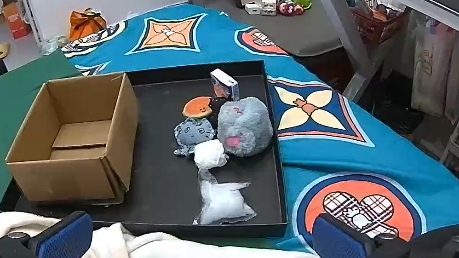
- what is distance of the grey plush toy @ [243, 124] to the camera
Answer in a sentence.
- Seen from the camera, the grey plush toy @ [243, 124] lies at a depth of 460 millimeters.
- I'd like to know the width of the grey plush toy @ [243, 124]. Answer in a sentence.
- The real-world width of the grey plush toy @ [243, 124] is close to 75 millimeters.
- Measure how far the black tray @ [162, 201] and the grey plush toy @ [243, 124] are from each other. Answer in a sentence.
- Measured point to point, the black tray @ [162, 201] and the grey plush toy @ [243, 124] are 151 millimeters apart.
- What is the distance between the camera and the black tray? Answer in a sentence.
- Looking through the camera, the black tray is about 454 millimeters away.
- I want to know how far the blue patterned cloth is from the camera. Answer in a sentence.
- From the lens, the blue patterned cloth is about 449 millimeters away.
